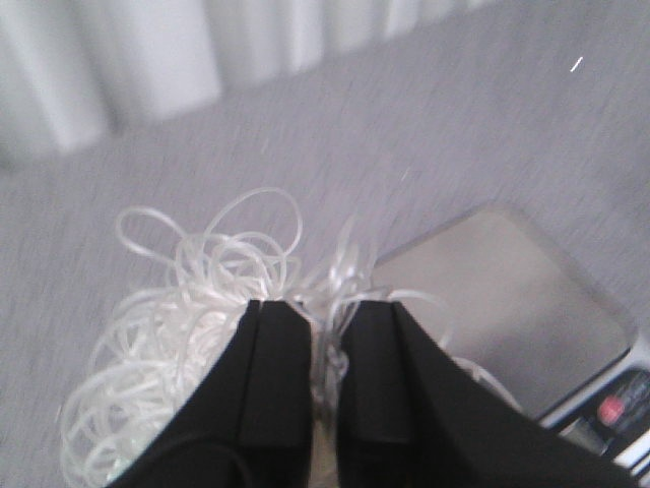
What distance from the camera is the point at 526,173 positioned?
0.494 m

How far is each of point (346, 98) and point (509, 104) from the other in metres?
0.185

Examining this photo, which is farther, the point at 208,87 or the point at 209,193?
the point at 208,87

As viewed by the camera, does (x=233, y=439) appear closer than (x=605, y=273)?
Yes

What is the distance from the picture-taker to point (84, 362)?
37.2 cm

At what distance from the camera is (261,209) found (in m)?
0.471

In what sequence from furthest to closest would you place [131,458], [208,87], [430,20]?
[430,20]
[208,87]
[131,458]

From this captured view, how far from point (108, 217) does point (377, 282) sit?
26.7 centimetres

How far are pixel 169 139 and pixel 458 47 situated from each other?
0.385 meters

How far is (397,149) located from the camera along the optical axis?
52.2 cm

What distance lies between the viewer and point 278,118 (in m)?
0.562

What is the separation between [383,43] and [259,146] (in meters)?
0.240

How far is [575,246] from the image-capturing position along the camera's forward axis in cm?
43.2

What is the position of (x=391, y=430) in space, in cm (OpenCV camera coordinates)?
(1.0, 3.2, 7.6)

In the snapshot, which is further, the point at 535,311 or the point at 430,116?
the point at 430,116

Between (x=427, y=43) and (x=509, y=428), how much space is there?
65.3 centimetres

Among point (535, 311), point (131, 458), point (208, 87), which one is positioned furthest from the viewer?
point (208, 87)

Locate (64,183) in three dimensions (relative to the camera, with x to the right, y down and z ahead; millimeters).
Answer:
(-260, -38, 500)

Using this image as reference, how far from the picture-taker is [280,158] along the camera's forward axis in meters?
0.518

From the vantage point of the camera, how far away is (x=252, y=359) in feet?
0.297

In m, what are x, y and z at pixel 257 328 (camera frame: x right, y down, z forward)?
(-0.014, 0.022, 0.101)

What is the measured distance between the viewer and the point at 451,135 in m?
0.536

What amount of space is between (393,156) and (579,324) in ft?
0.803
